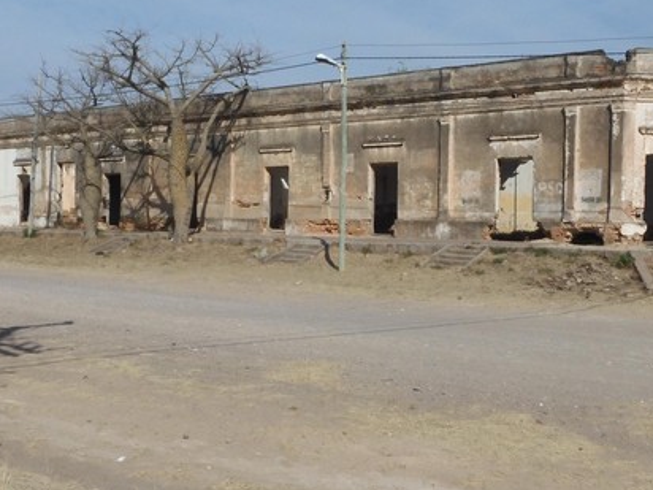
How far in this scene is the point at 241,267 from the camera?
2417 centimetres

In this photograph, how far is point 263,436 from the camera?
669 cm

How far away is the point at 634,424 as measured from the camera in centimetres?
705

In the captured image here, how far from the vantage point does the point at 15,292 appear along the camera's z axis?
1735 cm

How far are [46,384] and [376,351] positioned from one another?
407 centimetres

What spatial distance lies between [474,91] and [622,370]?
53.0 ft

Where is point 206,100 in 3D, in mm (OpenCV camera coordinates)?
(-4391, -5285, 30822)

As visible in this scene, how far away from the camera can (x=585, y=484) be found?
556 cm

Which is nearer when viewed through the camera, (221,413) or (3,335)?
(221,413)

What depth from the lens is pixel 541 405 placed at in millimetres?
7682

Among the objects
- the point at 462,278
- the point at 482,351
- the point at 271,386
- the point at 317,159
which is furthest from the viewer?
the point at 317,159

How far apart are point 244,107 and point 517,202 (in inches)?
410

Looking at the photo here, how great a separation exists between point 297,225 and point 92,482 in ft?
73.9

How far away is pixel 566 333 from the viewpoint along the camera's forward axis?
12.6 meters

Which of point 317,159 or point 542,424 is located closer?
point 542,424

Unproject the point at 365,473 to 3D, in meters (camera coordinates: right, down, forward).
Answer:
(0.27, 1.57, 5.79)

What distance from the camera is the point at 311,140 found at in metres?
27.8

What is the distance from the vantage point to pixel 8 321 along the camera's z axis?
13.0 metres

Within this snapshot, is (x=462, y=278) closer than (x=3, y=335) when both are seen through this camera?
No

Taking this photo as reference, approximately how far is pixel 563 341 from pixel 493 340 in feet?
3.10

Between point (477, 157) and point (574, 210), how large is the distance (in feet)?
10.8

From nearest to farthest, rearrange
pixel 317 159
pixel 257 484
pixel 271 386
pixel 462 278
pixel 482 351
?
1. pixel 257 484
2. pixel 271 386
3. pixel 482 351
4. pixel 462 278
5. pixel 317 159

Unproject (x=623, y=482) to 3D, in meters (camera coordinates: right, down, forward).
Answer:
(1.95, 1.56, 5.59)
